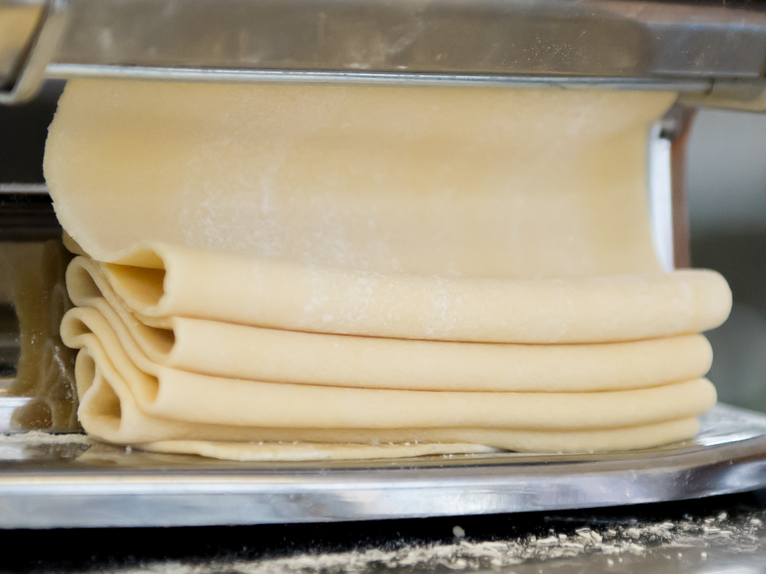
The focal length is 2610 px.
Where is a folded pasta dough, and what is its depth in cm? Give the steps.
Pixel: (404, 301)
Edges: (70, 284), (727, 312)
Size in the image = sqrt((727 - 70)**2 + (312 - 284)**2) = 658 px
Actual size ~ 10.9 cm
Distance = focal length * actual size / size in the image = 2610 * 10.9 / 658 = 43.2 cm
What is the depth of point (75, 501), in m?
0.401
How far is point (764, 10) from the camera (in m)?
0.444
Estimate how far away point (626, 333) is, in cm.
44.6
